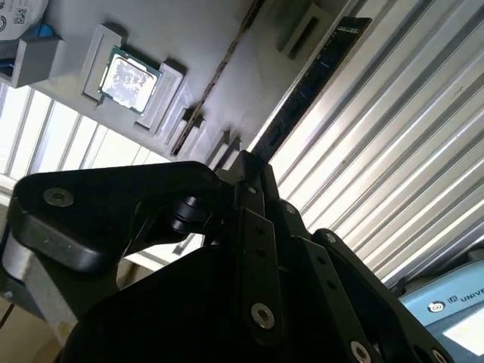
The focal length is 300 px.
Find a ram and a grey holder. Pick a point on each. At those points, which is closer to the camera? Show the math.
Ram: at (318, 76), depth ≈ 13.9 cm
Grey holder: at (197, 38), depth ≈ 21.2 cm
Compare the depths: 13.9 < 21.2
Answer: ram
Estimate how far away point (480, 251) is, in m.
0.309
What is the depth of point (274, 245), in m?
0.088
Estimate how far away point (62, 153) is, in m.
0.265
